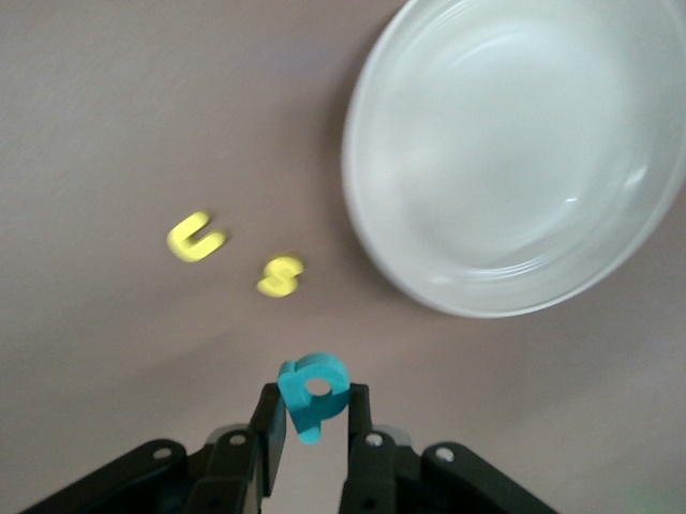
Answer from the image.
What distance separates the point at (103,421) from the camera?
around 27.1 cm

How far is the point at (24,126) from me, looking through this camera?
around 20.3 cm

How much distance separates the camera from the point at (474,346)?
around 29.3 cm

